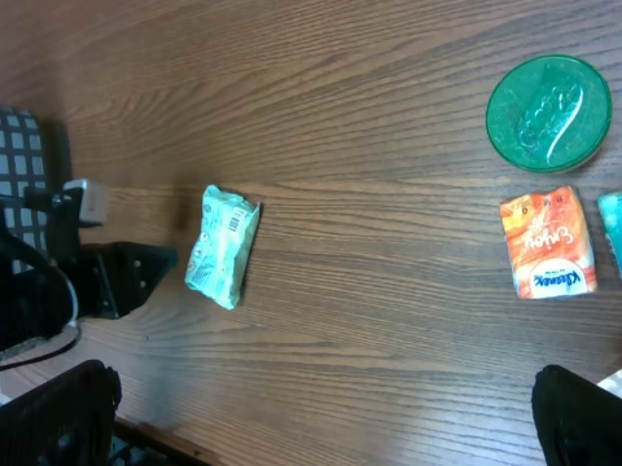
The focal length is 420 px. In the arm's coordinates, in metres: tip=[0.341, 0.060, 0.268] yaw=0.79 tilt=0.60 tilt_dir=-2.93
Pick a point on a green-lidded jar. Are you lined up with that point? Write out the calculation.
Green-lidded jar: at (551, 105)
Where the gripper would land, going straight down: (507, 242)
Error right in the picture ≈ 0.030 m
Error up in the picture ≈ 0.090 m
Picture right, in the arm's axes = (cos(yaw), sin(yaw)) = (cos(0.79), sin(0.79)) = (0.704, 0.710)
Picture up, in the arm's axes = (-sin(yaw), cos(yaw)) = (-0.710, 0.704)
Move = error right · picture right + error up · picture up = 0.030 · (0.704, 0.710) + 0.090 · (-0.710, 0.704) = (-0.043, 0.085) m
Target = tip + move = (0.341, 0.060) + (-0.043, 0.085) = (0.298, 0.145) m
Length of the move = √((-0.043)² + 0.085²) = 0.095 m
Lined up (within 0.02 m)? 0.095 ≥ 0.02, so no
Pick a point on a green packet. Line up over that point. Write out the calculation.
Green packet: at (217, 264)
Where the gripper would land, going straight down: (507, 242)
Error right in the picture ≈ -0.306 m
Error up in the picture ≈ -0.048 m
Picture right, in the arm's axes = (cos(yaw), sin(yaw)) = (cos(0.79), sin(0.79)) = (0.704, 0.710)
Picture up, in the arm's axes = (-sin(yaw), cos(yaw)) = (-0.710, 0.704)
Move = error right · picture right + error up · picture up = -0.306 · (0.704, 0.710) + (-0.048) · (-0.710, 0.704) = (-0.181, -0.251) m
Target = tip + move = (0.341, 0.060) + (-0.181, -0.251) = (0.160, -0.191) m
Length of the move = √((-0.181)² + (-0.251)²) = 0.309 m
Lined up before the move (within 0.02 m)? 0.309 ≥ 0.02, so no
